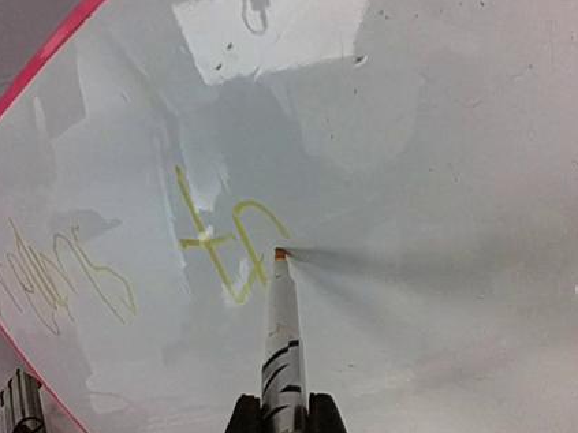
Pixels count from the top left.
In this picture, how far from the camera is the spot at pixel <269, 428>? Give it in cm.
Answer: 8.5 centimetres
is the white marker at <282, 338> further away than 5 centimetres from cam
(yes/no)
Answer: yes
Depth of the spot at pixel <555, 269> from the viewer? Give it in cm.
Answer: 10.6 centimetres
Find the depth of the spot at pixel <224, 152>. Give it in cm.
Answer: 13.3 centimetres
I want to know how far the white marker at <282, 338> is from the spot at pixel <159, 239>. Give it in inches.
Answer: 3.0 inches
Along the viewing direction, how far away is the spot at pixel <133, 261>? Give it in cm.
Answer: 18.1 centimetres
